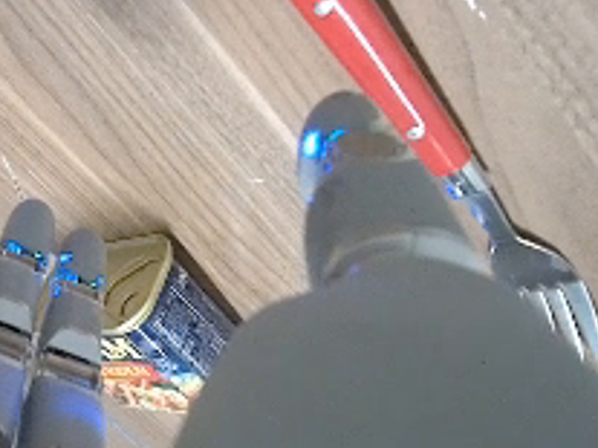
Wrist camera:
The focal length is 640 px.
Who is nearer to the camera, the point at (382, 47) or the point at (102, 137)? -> point at (382, 47)
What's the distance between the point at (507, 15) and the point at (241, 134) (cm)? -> 9.7
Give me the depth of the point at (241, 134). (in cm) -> 26.6
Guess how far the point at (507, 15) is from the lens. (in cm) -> 21.0
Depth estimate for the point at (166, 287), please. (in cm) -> 31.2
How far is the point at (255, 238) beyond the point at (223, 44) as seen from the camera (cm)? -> 7.4
